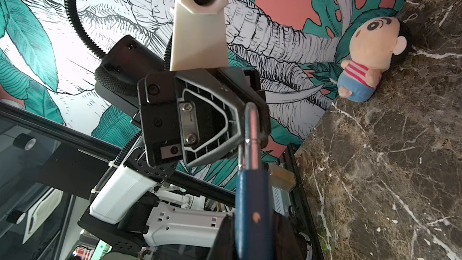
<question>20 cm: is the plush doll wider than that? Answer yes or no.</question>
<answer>No.</answer>
